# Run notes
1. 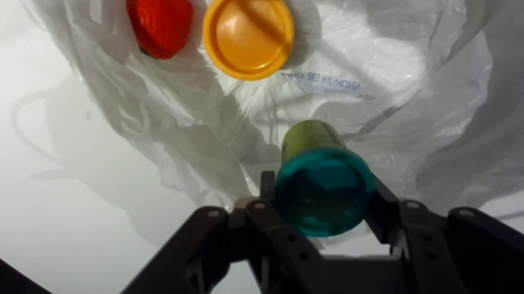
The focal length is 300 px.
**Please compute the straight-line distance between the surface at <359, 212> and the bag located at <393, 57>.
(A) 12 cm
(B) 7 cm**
A

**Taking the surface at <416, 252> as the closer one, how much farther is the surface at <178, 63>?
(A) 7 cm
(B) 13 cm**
B

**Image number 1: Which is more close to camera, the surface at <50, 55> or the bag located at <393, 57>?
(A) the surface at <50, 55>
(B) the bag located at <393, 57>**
B

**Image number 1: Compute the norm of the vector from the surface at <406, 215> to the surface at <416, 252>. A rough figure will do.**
3 cm.

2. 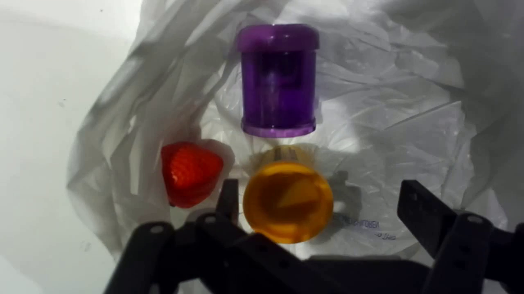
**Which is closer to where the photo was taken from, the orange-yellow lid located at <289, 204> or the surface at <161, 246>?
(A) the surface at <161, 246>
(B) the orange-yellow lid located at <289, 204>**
A

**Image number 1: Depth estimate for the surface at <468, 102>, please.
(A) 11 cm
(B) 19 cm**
B

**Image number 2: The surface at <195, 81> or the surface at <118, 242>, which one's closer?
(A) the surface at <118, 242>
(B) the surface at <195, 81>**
A

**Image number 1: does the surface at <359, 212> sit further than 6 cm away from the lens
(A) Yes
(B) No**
A

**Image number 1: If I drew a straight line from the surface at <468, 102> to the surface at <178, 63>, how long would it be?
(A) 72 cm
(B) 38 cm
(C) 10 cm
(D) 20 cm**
D

